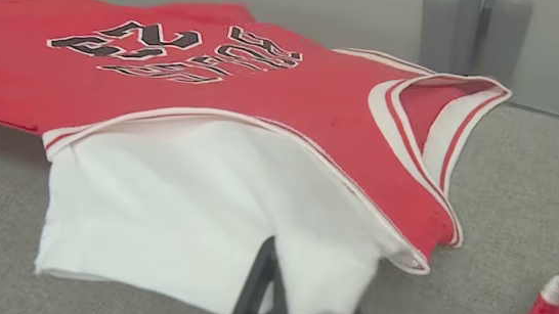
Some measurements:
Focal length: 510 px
Input: How far from the point at x=25, y=226 is the point at x=524, y=214 (millimeters)?
Output: About 279 millimetres
Input: What distance separates the point at x=516, y=294 from the camera (millimeters)?
Output: About 219 millimetres
Input: Length of the straight line joining the point at x=475, y=276 and the point at x=505, y=186 (millimeters)?
Output: About 58 millimetres
Input: Estimate depth: the point at x=25, y=226. (Unit: millimeters)
Output: About 299 millimetres
Input: In the actual world, the point at x=99, y=313 is how far from the point at x=516, y=294 (millimeters)?
Output: About 201 millimetres
Input: If I'm looking through this camera, how far away is the point at x=505, y=186 (millimeters)?
Output: About 260 millimetres
Input: Given 100 millimetres, is the point at x=475, y=276 nearer the camera than that? Reply YES or NO.
Output: NO
Input: Tell me if the point at x=459, y=252 is beyond 500 millimetres from the camera. Reply YES or NO.
Output: NO
